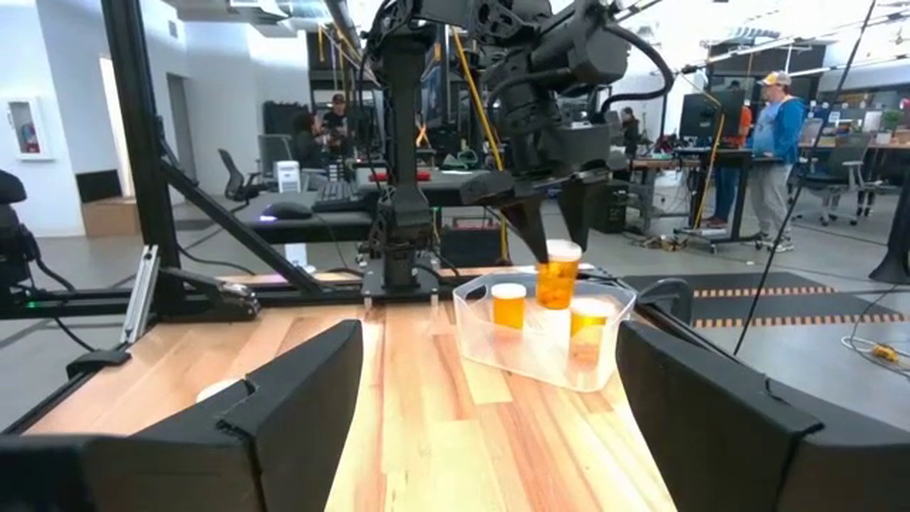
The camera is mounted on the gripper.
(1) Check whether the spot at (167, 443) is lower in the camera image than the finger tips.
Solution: Yes.
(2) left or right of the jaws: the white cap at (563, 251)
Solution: Hmm, right.
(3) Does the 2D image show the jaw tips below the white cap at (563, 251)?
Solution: Yes.
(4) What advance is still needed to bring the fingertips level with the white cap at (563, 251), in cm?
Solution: About 36.8 centimetres along the axis.
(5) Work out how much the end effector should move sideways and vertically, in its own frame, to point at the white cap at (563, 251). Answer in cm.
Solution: Shift 10.7 centimetres right and 11.0 centimetres down.
